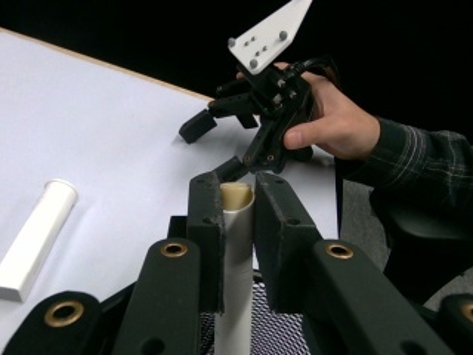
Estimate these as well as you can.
Question: Length of the white tube near (11, 283), in centimeters?
Answer: 8.9 cm

Question: For a two-finger grasp, how wide is the white tube near (11, 283), in centimeters?
Answer: 2.3 cm

Question: I'd like the distance from the camera to the white tube near (11, 283). Answer in centimeters.
Answer: 19.1 cm

